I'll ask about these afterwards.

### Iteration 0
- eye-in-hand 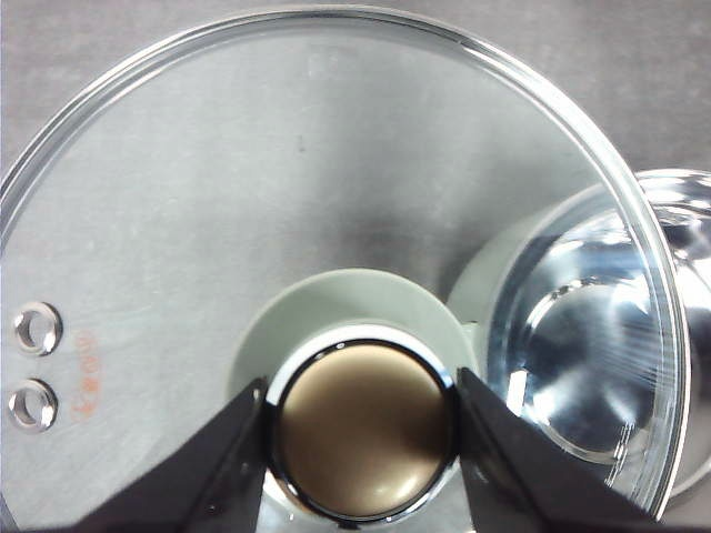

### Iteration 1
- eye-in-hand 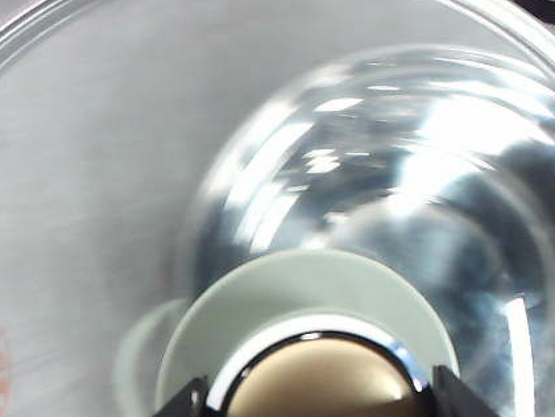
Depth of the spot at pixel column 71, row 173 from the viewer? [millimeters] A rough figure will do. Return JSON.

{"result_mm": 445}

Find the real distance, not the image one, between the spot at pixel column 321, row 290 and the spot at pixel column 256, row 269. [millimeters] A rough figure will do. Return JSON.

{"result_mm": 16}

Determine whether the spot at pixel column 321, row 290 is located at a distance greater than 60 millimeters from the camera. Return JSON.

{"result": true}

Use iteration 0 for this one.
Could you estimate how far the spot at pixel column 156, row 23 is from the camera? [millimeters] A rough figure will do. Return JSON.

{"result_mm": 456}

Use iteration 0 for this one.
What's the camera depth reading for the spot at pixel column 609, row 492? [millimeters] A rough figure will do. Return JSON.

{"result_mm": 78}

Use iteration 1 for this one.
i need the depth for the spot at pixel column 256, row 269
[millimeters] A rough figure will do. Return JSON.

{"result_mm": 134}

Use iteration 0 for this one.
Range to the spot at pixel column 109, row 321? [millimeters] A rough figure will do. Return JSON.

{"result_mm": 412}

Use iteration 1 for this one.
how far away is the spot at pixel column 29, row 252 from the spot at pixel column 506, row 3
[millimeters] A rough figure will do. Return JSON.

{"result_mm": 364}

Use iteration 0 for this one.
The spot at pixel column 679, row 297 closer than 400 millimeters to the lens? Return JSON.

{"result": true}

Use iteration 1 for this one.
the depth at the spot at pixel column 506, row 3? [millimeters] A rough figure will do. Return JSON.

{"result_mm": 173}

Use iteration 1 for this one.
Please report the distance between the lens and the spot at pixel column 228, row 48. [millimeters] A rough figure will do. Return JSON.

{"result_mm": 462}

